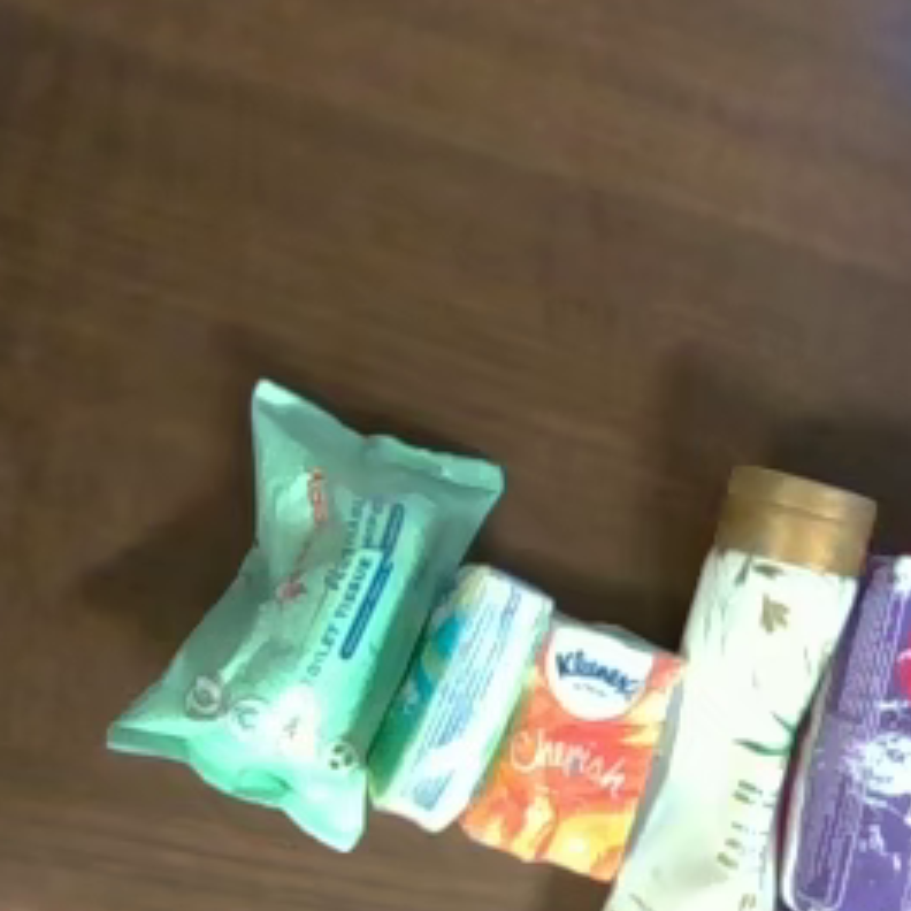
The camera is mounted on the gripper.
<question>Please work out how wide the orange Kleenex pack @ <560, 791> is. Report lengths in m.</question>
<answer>0.046m.</answer>
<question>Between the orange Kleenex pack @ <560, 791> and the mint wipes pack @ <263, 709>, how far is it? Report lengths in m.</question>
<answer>0.094m.</answer>
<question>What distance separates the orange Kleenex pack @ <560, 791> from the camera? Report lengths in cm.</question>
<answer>34.6cm.</answer>
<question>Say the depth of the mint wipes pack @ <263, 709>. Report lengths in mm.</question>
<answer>319mm.</answer>
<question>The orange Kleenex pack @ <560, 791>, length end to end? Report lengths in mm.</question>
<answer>74mm.</answer>
